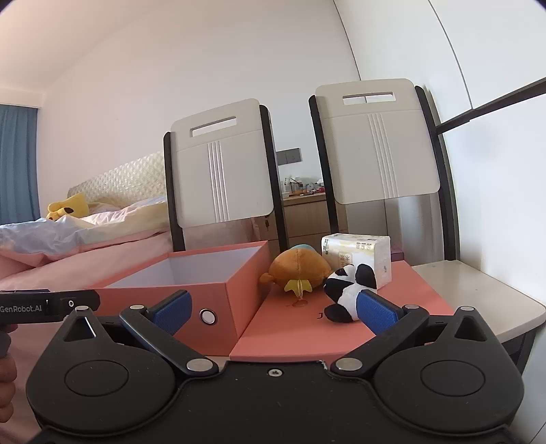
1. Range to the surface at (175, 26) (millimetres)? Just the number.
1398
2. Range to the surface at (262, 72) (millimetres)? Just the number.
1377
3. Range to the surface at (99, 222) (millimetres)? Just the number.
831
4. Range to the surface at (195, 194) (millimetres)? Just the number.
675
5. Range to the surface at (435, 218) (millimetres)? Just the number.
698
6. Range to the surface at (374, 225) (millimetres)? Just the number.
1412
